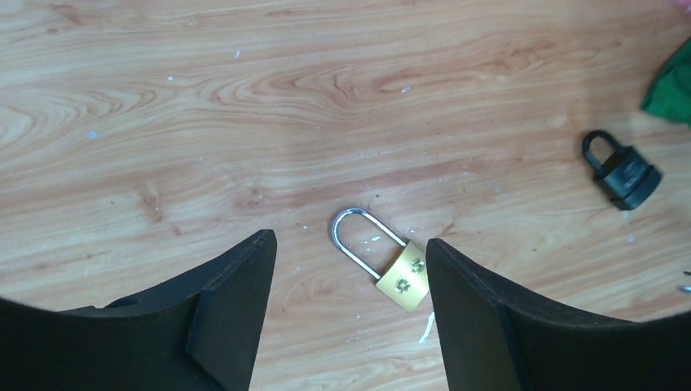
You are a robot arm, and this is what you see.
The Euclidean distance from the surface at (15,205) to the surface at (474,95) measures 438 millimetres.
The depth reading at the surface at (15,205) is 299 millimetres.
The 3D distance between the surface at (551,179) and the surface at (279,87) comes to 302 millimetres.
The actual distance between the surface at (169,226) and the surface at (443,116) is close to 286 millimetres.
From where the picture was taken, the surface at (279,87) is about 335 millimetres away.
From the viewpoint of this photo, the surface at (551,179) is 380 millimetres away.
